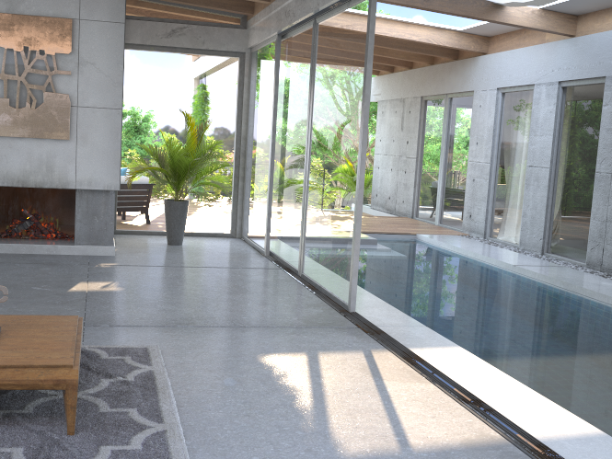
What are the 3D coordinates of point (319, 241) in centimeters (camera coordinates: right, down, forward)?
(14, 12, 815)

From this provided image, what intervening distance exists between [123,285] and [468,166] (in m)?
8.24

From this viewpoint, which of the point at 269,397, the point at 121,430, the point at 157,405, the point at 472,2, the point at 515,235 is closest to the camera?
the point at 121,430

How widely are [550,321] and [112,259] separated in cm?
477

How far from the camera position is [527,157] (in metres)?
12.5

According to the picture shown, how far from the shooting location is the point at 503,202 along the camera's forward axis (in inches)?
522

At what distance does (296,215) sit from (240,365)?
4036 mm

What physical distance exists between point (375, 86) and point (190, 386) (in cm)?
1540

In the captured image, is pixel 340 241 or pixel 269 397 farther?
pixel 340 241

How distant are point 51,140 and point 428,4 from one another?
5.21 metres

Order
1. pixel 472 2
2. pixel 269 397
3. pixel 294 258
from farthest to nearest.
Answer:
1. pixel 472 2
2. pixel 294 258
3. pixel 269 397

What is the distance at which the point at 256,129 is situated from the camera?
1115 cm

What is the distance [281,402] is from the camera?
14.9ft

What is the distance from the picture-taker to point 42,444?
3.66 metres

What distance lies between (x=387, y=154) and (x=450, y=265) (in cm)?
772

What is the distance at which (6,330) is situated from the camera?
4.33 metres

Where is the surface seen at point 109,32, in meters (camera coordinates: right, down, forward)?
(-2.24, -2.24, 9.22)

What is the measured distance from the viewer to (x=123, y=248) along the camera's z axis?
33.3 ft

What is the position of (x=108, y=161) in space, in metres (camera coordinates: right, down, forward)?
(-2.29, -0.79, 9.38)

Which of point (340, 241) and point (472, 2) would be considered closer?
point (340, 241)

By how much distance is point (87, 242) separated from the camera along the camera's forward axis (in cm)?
955

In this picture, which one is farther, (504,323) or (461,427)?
(504,323)

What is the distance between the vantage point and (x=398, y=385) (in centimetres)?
502
